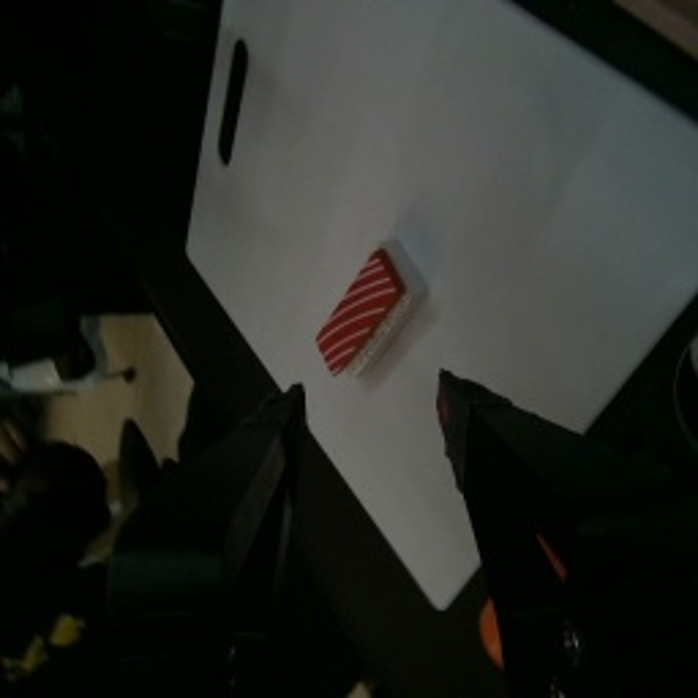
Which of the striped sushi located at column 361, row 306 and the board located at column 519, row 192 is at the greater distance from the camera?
The striped sushi

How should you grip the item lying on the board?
Gently, across its narrow sides.

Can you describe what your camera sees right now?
A toy-like piece of sushi with a red, white-striped top lies on a pale cutting board with a slot handle. My two dark gripper fingers are open at the bottom of the view. The surroundings are dim, with a dark surface under the board and a lighter patch of floor off to the left.

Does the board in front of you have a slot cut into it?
Yes, near one edge.

